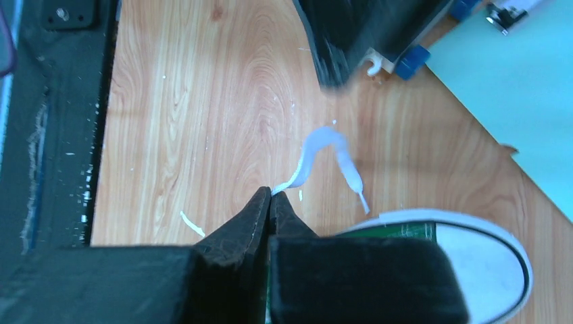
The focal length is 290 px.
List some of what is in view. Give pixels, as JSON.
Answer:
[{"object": "white lace scrap", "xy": [190, 224]}]

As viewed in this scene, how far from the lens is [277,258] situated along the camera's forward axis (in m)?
0.033

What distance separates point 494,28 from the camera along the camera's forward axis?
23.1 centimetres

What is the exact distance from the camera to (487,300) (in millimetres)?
181

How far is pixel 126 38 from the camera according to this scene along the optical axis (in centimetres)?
30.9

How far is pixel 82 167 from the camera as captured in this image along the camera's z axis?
1.001 ft

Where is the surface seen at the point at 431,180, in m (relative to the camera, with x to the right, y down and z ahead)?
(0.119, 0.016, 0.233)

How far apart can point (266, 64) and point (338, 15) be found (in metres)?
0.174

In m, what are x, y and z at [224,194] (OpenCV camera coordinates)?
(-0.055, 0.032, 0.269)

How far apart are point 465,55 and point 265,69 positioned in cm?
16.9

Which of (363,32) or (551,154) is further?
(551,154)

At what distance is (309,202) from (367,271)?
22.2cm

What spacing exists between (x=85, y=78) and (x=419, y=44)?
1.099 ft

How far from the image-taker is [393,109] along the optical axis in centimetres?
24.5

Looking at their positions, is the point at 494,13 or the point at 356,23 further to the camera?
the point at 494,13

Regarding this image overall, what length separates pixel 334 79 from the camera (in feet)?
0.409

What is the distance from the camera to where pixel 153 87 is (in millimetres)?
296

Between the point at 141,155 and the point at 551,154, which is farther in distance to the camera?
the point at 141,155
